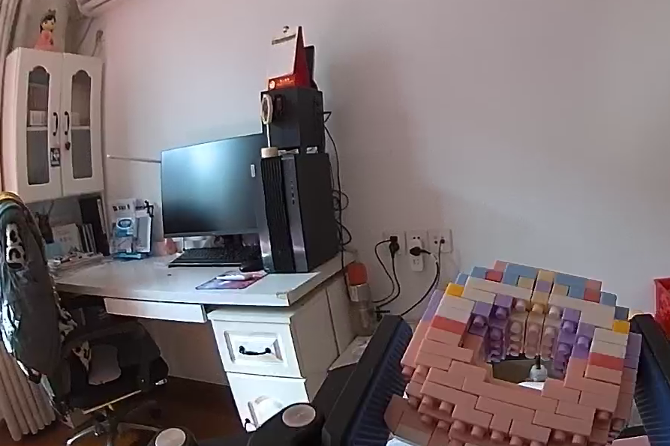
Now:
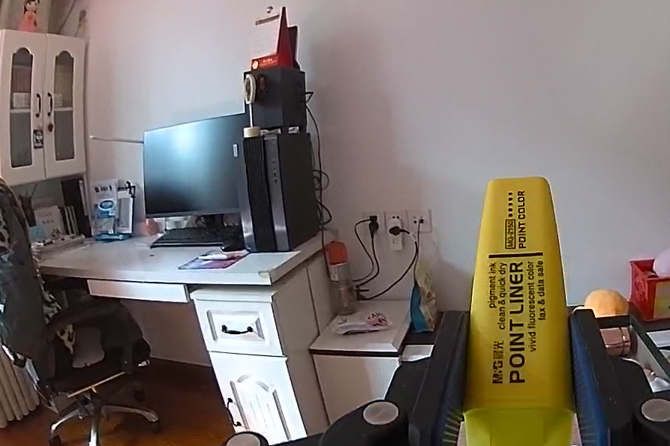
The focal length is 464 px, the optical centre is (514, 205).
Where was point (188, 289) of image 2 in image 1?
[205, 309]
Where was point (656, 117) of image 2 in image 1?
out of view
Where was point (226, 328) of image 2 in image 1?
[243, 349]
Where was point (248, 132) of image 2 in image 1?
[265, 152]
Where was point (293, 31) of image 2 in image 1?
[310, 50]
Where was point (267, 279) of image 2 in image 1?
[285, 301]
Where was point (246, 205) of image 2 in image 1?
[264, 225]
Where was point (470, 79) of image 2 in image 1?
[489, 97]
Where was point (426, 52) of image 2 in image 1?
[444, 71]
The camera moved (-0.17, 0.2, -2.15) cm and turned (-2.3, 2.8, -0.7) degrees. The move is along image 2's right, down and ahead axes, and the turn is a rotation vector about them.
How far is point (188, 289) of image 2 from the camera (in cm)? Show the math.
Same point in image 1: (205, 309)
Lens distortion: too large to triangulate
Depth by eye: about 109.2 cm
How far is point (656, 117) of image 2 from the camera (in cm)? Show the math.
Same point in image 1: out of view, so can't triangulate
Depth by eye: about 160.8 cm
